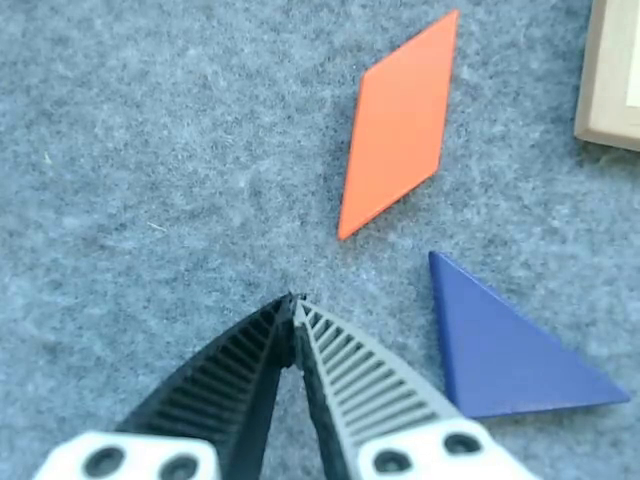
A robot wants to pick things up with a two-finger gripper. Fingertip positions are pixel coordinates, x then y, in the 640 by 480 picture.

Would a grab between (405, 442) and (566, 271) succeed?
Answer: Yes

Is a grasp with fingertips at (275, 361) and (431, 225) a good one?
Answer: No

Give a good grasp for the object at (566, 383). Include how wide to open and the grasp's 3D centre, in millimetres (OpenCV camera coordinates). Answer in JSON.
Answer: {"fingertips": [[434, 438], [548, 287]], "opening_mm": 53, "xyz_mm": [48, 34, 127]}

